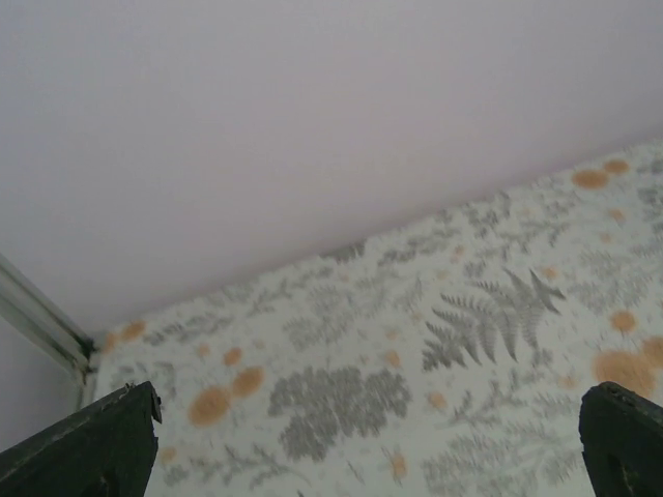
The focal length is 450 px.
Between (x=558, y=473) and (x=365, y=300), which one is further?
(x=365, y=300)

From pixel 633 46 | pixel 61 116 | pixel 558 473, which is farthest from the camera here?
pixel 633 46

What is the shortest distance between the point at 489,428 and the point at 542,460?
0.141 ft

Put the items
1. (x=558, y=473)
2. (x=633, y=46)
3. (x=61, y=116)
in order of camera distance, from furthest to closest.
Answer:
(x=633, y=46) → (x=61, y=116) → (x=558, y=473)

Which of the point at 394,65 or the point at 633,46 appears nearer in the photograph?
the point at 394,65

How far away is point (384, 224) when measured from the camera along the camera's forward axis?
1.805ft

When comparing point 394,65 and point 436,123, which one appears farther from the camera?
point 436,123

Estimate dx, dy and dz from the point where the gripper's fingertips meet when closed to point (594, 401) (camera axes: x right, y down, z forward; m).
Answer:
(0.044, -0.004, -0.010)

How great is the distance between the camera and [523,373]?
37.2 cm

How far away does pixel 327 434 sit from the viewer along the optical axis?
1.242 ft

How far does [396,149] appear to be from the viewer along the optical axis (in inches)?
19.19

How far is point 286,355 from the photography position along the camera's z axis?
44.8cm

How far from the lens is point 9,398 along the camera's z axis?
443mm

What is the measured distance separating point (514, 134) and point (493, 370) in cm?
27.9

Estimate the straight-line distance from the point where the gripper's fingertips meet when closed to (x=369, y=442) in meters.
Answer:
0.298

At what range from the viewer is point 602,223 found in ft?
1.536

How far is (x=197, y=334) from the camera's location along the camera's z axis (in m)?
0.499

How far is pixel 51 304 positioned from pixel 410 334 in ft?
1.309

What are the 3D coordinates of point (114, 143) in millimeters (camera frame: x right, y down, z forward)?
(-198, -96, 420)

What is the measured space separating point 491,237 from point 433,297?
0.106m

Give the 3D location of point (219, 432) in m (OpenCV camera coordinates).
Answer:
(-0.100, 0.164, 0.406)

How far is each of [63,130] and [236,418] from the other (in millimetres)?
297

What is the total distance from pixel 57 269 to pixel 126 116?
198 mm

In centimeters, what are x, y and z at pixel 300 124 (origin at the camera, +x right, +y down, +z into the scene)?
(-3.0, -12.2, 44.6)

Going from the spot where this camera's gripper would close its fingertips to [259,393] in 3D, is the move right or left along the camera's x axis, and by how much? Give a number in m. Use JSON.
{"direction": "left", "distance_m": 0.075}

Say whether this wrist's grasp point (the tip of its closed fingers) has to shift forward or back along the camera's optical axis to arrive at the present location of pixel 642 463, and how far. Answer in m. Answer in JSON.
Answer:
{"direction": "back", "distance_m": 0.024}

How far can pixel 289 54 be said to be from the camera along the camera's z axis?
0.401m
